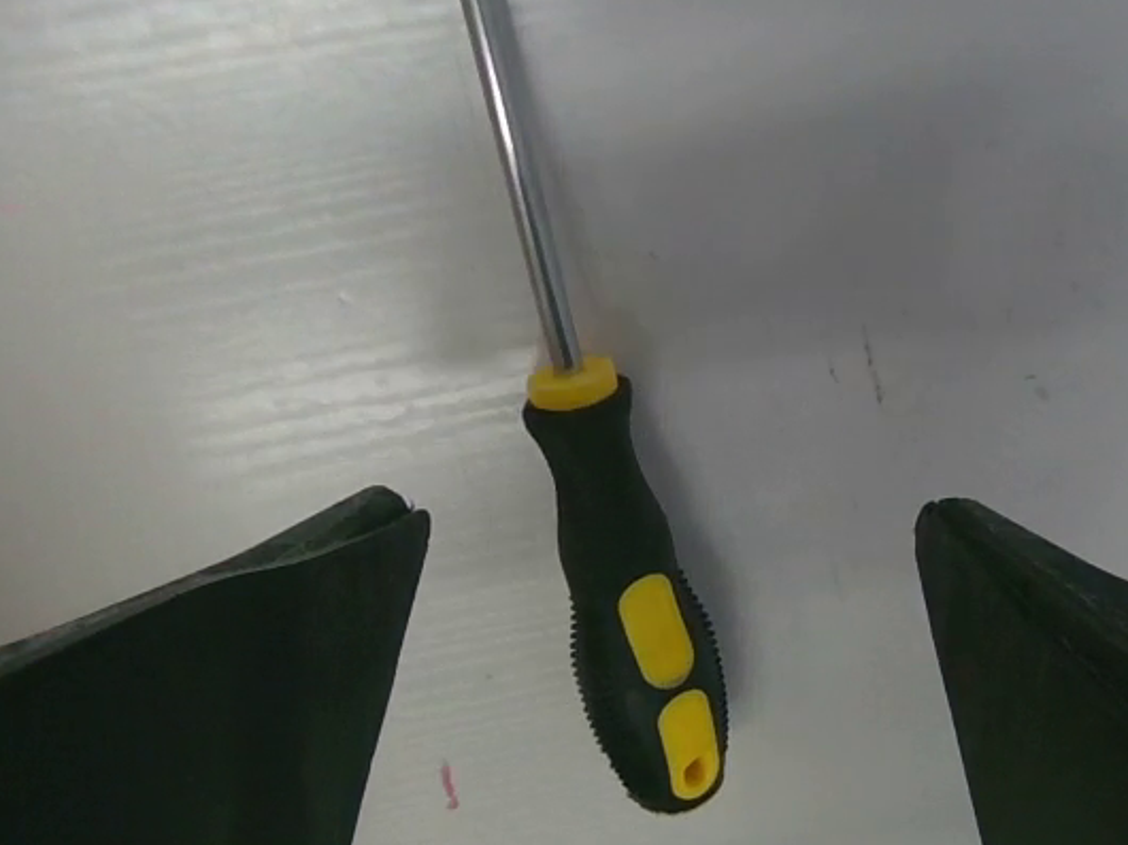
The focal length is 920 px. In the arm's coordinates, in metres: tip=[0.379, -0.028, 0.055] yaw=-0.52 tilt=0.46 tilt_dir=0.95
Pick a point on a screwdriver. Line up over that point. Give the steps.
Screwdriver: at (641, 637)
Going straight down, the gripper lands at: (659, 385)
Gap right in the image ~ -0.005 m
Gap up in the image ~ -0.044 m
Image right, in the arm's axes = (cos(yaw), sin(yaw)) = (cos(-0.52), sin(-0.52)) = (0.868, -0.497)
Image up, in the arm's axes = (-sin(yaw), cos(yaw)) = (0.497, 0.868)
Move = gap right * image right + gap up * image up = -0.005 * (0.868, -0.497) + (-0.044) * (0.497, 0.868) = (-0.026, -0.036) m
New position = tip + move = (0.379, -0.028) + (-0.026, -0.036) = (0.353, -0.064) m
Length of the move = sqrt((-0.026)**2 + (-0.036)**2) = 0.044 m
Lined up before moving (within 0.02 m)? 0.044 >= 0.02, so no
